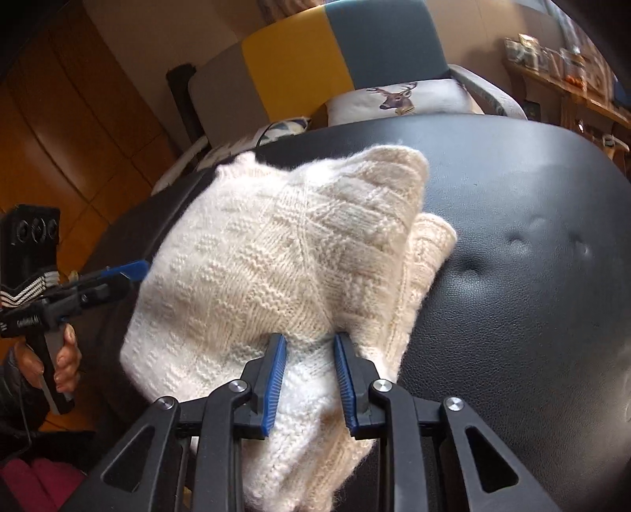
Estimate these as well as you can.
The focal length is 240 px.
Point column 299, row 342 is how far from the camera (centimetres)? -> 12.6 centimeters.
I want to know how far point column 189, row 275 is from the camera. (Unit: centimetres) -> 16.0 centimeters.
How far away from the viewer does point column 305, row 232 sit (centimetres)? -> 14.4 centimeters.
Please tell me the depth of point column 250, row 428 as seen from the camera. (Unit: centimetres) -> 6.4 centimeters.
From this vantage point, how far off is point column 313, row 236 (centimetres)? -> 14.0 centimeters.
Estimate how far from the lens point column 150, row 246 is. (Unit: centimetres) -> 40.8 centimeters.
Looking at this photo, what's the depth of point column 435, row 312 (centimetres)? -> 14.4 centimeters.
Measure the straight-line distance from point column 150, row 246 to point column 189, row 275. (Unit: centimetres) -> 34.4 centimeters.
